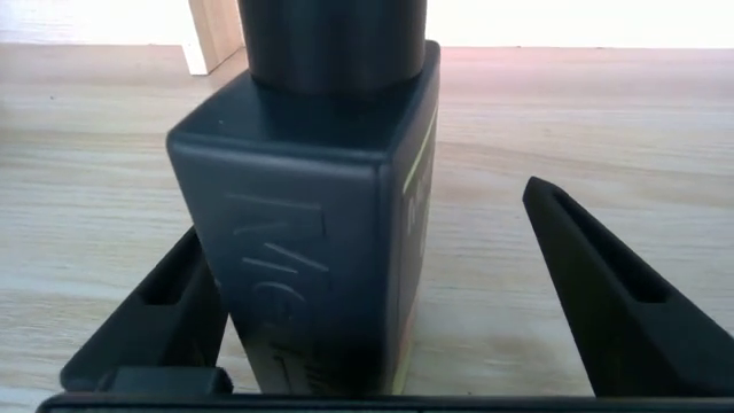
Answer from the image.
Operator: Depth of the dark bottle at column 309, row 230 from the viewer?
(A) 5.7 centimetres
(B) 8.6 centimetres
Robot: (A)
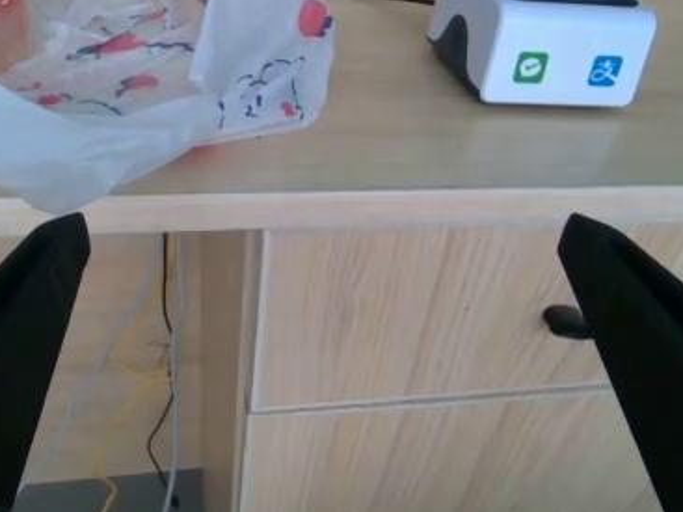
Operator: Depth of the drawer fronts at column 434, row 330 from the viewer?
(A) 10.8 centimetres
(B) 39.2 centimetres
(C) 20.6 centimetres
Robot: (B)
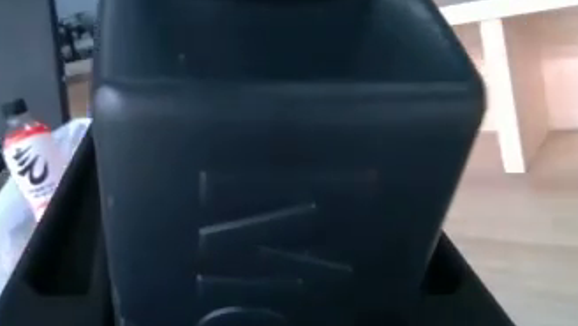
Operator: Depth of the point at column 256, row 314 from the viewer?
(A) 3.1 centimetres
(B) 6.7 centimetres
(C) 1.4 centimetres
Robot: (B)
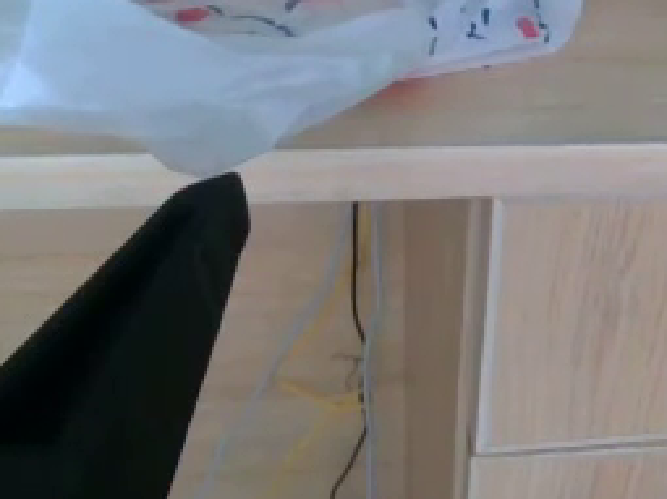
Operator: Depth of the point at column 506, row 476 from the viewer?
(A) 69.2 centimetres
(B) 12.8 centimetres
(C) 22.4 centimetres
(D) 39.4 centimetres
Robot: (D)
